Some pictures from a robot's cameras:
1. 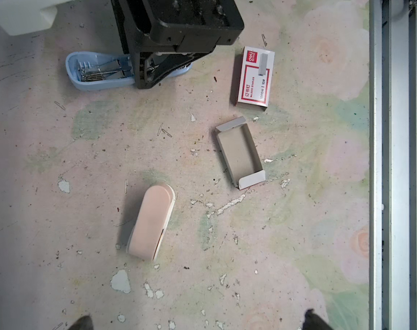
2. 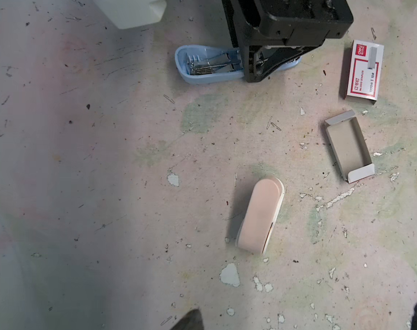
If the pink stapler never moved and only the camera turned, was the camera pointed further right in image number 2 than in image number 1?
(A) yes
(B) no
B

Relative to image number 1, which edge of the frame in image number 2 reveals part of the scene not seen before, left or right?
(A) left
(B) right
A

